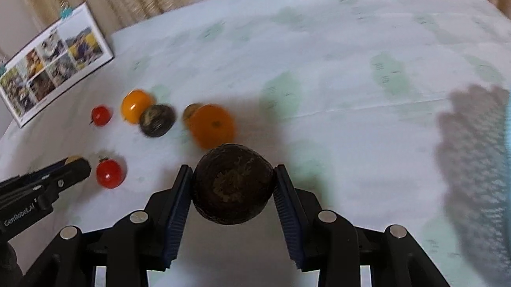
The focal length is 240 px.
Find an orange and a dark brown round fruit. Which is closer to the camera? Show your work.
Orange: pixel (210, 124), depth ≈ 19.5 cm
Dark brown round fruit: pixel (234, 180), depth ≈ 10.7 cm
Depths: 10.7 < 19.5
Closer to the camera: dark brown round fruit
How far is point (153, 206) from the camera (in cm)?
8.8
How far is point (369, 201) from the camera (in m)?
0.138
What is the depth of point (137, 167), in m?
0.225
